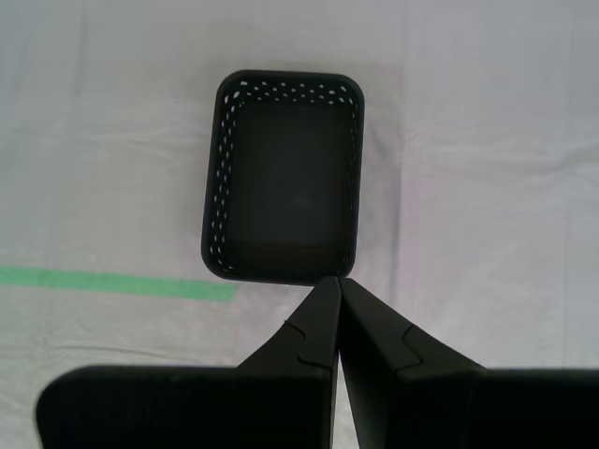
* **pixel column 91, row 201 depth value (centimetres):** 38.9
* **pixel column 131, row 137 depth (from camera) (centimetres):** 39.2
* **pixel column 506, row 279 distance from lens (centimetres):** 36.3
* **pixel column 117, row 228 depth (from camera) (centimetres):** 38.6
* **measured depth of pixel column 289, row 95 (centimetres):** 36.7
